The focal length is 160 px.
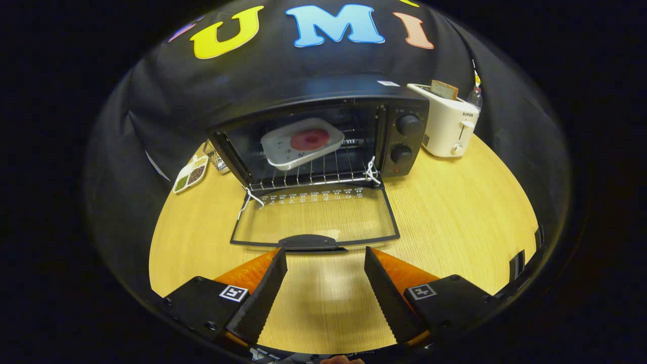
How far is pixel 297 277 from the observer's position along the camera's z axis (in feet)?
0.623

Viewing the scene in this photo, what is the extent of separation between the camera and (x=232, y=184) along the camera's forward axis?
34.5 cm

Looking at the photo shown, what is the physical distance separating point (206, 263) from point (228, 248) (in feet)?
0.221

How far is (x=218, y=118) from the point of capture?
18.3cm

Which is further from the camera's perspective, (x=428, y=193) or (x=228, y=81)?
(x=228, y=81)

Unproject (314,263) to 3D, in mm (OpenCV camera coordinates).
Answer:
(-19, 130, 207)

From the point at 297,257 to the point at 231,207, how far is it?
0.187 meters

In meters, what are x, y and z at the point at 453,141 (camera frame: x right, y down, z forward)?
(0.291, -0.112, 0.280)

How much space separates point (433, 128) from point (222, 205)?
0.513 m

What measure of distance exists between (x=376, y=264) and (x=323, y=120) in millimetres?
371

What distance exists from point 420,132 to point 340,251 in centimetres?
22.8

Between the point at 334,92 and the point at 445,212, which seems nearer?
the point at 334,92

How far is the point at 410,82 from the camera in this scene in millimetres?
505

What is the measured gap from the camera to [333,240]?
213 millimetres

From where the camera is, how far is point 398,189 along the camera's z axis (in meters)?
0.296

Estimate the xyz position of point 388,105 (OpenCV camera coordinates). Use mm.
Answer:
(77, -115, 174)

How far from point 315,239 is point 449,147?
36.8 cm

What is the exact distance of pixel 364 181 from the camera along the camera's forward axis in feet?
0.883

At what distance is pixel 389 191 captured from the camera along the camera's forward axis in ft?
0.972

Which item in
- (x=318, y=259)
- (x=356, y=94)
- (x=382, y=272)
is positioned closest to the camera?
(x=382, y=272)

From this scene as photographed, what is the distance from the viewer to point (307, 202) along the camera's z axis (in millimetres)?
291

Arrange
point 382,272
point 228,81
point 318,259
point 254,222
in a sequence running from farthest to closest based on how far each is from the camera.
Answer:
point 228,81, point 254,222, point 318,259, point 382,272

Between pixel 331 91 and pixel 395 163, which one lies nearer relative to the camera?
pixel 331 91
